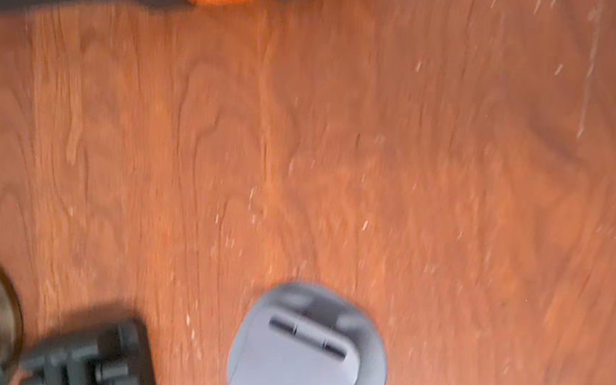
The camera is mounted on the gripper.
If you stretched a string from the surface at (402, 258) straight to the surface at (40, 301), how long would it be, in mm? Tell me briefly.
216mm
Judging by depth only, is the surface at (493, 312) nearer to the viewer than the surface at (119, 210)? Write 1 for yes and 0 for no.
1
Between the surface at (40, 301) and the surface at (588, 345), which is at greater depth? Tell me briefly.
The surface at (40, 301) is deeper.
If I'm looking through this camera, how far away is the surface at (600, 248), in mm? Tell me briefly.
226mm from the camera.
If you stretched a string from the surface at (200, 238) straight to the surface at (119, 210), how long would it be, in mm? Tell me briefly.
About 53mm, straight-line.
